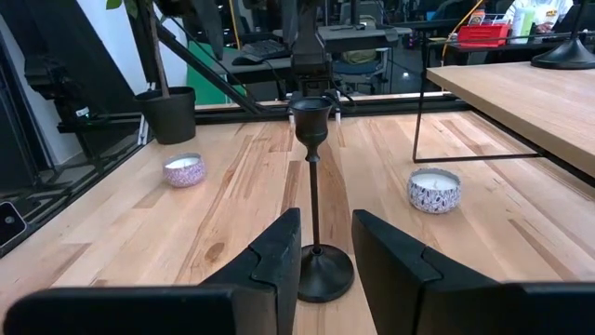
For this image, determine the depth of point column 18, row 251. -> 0.352 m
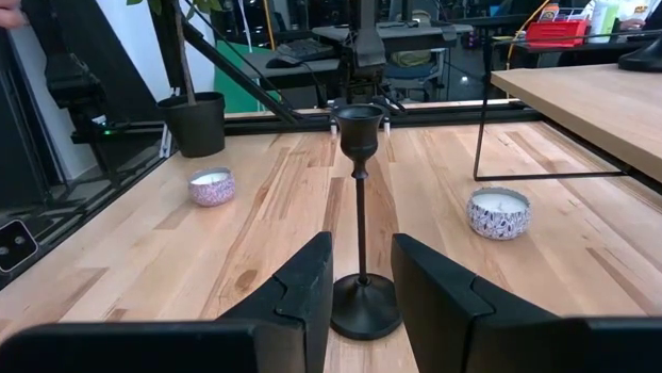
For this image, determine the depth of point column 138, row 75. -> 3.180 m
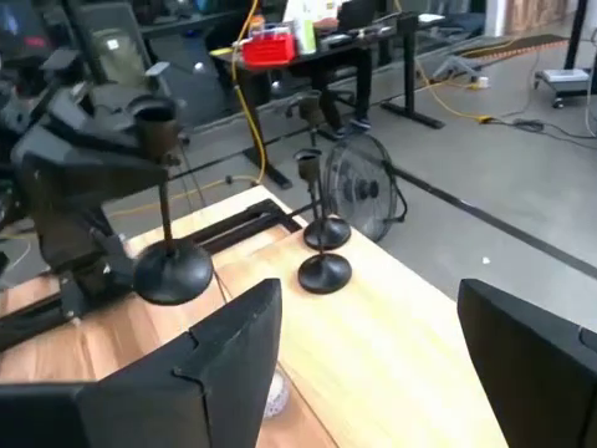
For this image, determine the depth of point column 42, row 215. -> 0.255 m
